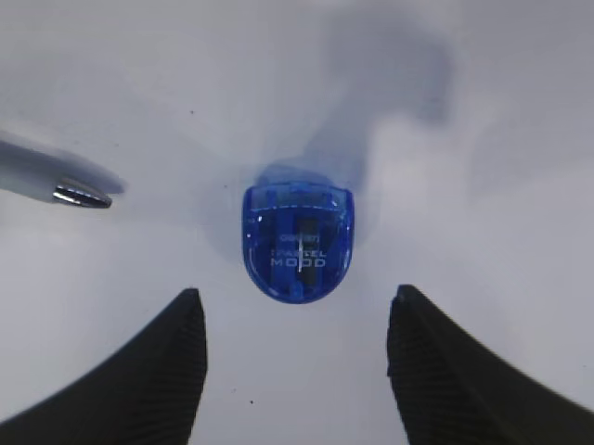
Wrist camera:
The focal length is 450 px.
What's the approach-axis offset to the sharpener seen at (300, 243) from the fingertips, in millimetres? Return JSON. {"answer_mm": 26}
